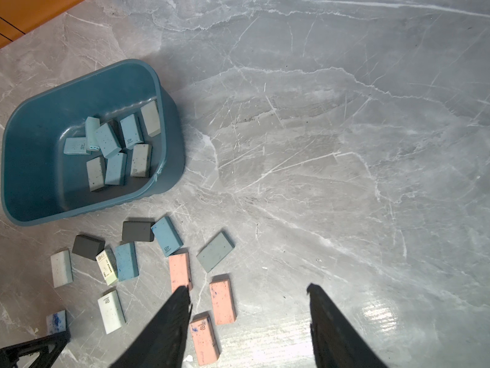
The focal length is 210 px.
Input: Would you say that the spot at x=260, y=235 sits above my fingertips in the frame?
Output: Yes.
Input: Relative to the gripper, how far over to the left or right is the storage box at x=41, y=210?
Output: Looks like 30.1 cm to the left.
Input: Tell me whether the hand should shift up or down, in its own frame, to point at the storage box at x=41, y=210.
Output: Go down.
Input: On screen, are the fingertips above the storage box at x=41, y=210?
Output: No.
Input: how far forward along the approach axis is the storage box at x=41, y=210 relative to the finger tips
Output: Around 18.2 cm forward.
